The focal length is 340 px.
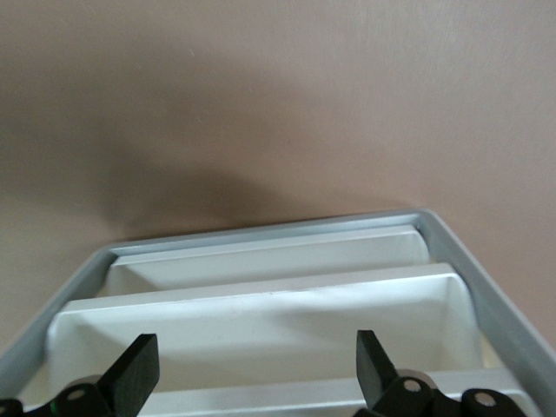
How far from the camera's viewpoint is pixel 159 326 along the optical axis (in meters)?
0.22

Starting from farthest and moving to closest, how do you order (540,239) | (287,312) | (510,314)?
(540,239)
(287,312)
(510,314)

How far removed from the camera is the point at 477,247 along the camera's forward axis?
0.28 metres

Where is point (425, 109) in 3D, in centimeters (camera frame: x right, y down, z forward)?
(10.1, -7.2, 23.4)

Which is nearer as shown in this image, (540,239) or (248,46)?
(248,46)

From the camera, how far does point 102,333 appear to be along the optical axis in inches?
8.66

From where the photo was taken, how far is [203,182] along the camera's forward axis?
10.58 inches

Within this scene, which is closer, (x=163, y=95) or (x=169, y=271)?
(x=163, y=95)

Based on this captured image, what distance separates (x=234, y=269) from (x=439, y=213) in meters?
0.17

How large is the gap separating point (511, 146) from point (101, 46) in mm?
297

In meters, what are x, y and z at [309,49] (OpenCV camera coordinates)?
(0.019, -0.107, 0.220)

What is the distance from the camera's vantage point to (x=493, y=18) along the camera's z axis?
20.6 centimetres

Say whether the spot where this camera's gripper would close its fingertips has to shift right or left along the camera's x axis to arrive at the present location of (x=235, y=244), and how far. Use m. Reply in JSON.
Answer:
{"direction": "left", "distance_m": 0.026}

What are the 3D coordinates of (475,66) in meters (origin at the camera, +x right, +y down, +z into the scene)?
(0.128, -0.096, 0.219)

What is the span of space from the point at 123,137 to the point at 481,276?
258 millimetres

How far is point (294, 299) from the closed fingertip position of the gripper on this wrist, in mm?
43

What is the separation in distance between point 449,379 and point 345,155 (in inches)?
6.30

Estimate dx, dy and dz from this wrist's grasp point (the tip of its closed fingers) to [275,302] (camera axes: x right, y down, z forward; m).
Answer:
(0.007, -0.007, 0.040)

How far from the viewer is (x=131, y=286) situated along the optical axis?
0.911 ft

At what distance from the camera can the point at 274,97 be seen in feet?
0.77

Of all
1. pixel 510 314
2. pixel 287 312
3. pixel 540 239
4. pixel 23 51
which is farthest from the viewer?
pixel 540 239

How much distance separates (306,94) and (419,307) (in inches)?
6.20

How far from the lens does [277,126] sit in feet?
0.80

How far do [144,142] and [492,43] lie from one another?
24.9 centimetres

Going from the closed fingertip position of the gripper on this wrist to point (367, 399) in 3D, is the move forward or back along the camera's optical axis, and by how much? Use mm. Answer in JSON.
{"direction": "back", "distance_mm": 35}

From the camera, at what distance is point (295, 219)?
0.28 metres

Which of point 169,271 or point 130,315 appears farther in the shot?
point 169,271
